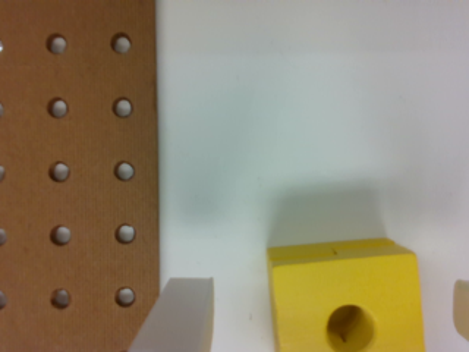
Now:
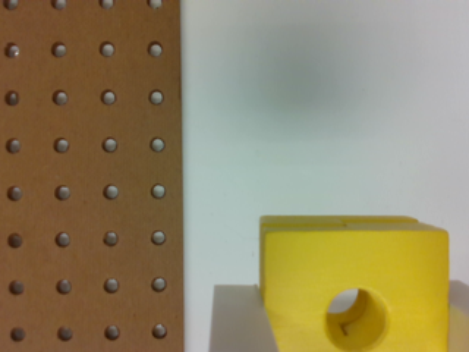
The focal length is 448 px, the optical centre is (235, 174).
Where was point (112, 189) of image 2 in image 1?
[63, 231]
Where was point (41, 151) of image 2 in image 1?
out of view
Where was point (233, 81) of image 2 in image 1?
[226, 86]
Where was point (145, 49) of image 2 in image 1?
[108, 42]
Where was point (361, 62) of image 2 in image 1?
[397, 60]
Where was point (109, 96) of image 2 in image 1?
[59, 106]
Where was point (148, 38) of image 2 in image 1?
[112, 28]
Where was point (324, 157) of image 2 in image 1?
[348, 187]
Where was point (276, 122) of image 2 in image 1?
[283, 140]
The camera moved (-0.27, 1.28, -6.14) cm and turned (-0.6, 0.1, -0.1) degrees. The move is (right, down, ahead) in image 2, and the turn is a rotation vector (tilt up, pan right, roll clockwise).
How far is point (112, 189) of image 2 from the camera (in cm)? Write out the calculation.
Same point in image 1: (63, 231)
Lens distortion: small
Without the rotation = (63, 231) rotated by (0.6, -0.1, 0.1) degrees = (62, 226)
Disparity in x = 62 − 112 = -50 px
Pixels from centre = 62 − 235 = -173 px
Depth = (focal length × move right − pixels from centre × move ahead) ÷ disparity = (448 × (-0.27) − (-173) × (-6.14)) ÷ (-50) = (-120.96 − 1062.22) ÷ (-50) = -1183.18 ÷ (-50) = 23.7 cm
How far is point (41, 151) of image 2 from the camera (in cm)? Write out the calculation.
Same point in image 1: out of view, so can't triangulate
Depth by eye ≈ 24.1 cm
